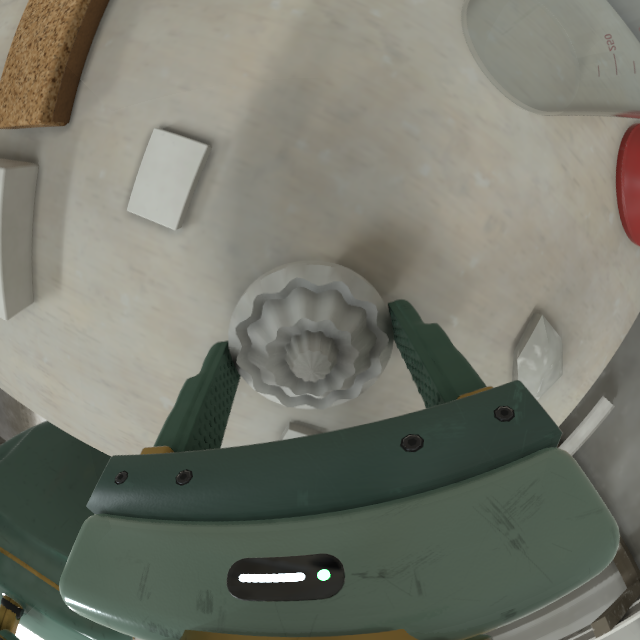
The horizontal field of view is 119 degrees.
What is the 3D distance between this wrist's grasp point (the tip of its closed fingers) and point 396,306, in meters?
0.04

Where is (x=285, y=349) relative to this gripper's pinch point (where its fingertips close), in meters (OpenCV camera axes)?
(-0.011, 0.004, -0.014)

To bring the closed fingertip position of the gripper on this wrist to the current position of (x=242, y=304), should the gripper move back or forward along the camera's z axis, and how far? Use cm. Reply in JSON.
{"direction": "back", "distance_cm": 1.8}

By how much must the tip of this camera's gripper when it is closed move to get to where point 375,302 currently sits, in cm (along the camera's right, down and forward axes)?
(2.9, -1.7, -1.9)

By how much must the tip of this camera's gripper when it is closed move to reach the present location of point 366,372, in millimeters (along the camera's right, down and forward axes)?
(28, 17, -1)

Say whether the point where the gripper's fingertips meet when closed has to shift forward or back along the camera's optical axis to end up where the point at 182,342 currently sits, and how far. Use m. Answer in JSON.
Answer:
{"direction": "forward", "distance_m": 0.040}

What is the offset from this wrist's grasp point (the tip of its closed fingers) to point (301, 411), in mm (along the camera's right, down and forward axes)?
(-9, 59, 69)

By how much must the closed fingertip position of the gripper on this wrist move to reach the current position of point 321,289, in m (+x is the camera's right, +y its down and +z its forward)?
(0.005, -0.022, -0.022)

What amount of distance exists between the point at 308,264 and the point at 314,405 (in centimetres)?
7.4

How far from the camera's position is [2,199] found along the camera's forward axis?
0.11 m

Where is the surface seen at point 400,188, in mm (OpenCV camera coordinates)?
(44, -73, 156)

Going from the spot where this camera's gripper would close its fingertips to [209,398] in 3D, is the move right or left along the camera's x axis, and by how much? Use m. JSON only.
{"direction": "left", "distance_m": 0.039}

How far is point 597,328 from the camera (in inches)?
8.03

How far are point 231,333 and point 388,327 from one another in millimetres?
73

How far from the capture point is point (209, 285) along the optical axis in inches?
6.94

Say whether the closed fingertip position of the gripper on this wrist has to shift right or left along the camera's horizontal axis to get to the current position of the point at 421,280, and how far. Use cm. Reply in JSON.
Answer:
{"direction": "right", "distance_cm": 6.6}

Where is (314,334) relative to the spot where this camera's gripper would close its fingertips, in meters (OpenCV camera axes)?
(0.002, -0.003, -0.018)

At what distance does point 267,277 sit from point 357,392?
0.241ft

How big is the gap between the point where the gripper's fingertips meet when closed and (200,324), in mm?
80

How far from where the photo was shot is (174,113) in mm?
130
